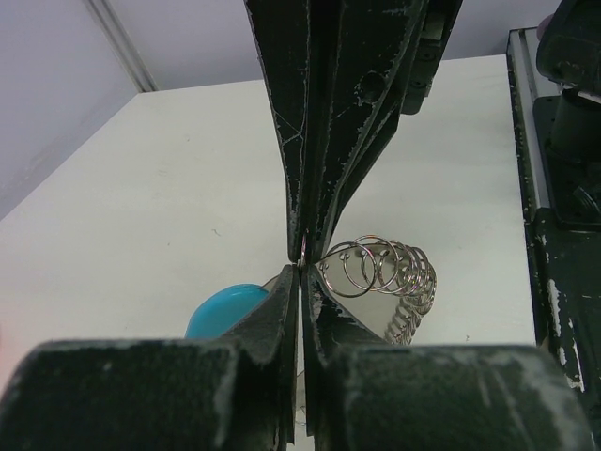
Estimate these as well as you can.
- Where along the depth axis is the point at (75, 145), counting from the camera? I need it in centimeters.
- around 67.0 cm
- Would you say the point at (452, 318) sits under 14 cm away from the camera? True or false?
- false
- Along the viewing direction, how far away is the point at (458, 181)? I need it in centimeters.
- around 37.5 cm
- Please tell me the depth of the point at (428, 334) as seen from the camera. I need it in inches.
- around 10.9 in
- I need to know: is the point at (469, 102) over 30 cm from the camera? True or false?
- true
